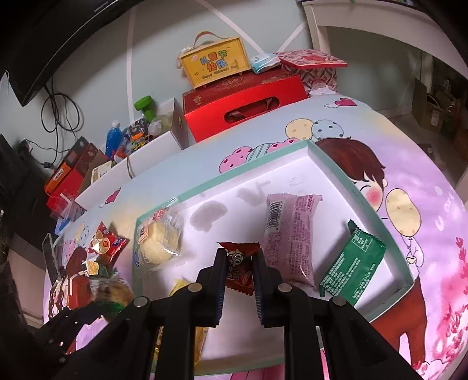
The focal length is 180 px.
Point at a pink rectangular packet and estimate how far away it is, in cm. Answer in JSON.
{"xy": [292, 234], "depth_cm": 15.4}
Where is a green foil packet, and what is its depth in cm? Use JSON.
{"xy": [351, 263], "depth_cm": 13.1}
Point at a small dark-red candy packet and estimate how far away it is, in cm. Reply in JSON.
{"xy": [238, 267], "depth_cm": 11.1}
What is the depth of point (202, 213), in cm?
25.2
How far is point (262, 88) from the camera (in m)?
0.381
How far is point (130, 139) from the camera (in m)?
0.551
